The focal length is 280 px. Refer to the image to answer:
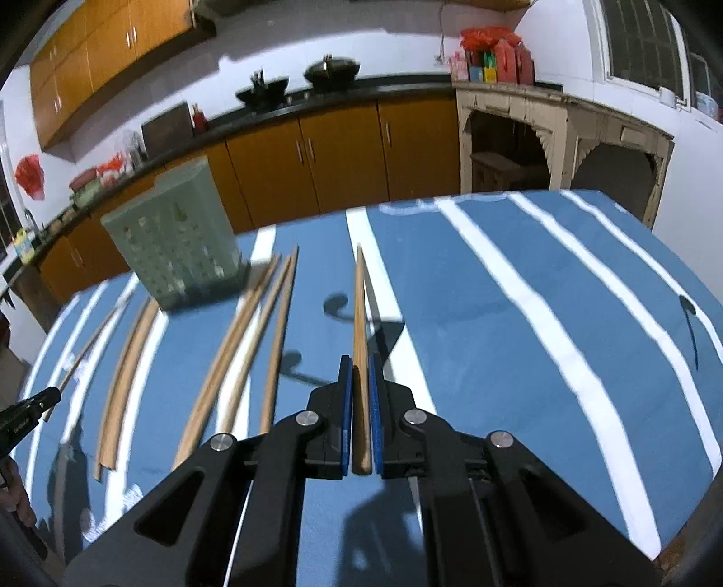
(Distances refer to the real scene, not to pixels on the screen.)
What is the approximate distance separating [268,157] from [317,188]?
0.30 meters

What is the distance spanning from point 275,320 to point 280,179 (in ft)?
4.11

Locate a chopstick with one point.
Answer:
(359, 307)

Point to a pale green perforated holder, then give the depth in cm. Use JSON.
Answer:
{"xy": [176, 235], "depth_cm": 23.1}

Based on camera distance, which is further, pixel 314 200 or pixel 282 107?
pixel 314 200

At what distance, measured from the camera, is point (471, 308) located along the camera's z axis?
9.03 inches

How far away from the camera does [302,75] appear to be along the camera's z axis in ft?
4.41

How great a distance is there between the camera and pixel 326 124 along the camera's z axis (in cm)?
114.7

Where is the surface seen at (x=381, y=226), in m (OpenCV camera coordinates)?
(0.026, -0.086, 0.352)

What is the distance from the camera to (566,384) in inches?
6.18

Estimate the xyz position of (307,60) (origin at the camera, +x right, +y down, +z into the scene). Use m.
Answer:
(-0.335, -1.469, 1.281)

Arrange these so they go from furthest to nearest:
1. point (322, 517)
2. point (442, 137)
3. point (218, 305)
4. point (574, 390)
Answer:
point (442, 137) > point (218, 305) > point (574, 390) > point (322, 517)

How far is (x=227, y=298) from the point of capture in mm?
289

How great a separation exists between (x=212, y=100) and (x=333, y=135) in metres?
1.02

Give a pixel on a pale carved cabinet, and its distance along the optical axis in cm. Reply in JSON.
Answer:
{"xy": [565, 131], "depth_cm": 50.0}

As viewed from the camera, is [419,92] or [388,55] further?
[388,55]

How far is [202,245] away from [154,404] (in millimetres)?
165

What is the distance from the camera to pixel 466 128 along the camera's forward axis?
1.12m

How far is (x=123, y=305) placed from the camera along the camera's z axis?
31.9cm

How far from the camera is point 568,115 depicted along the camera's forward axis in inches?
18.31
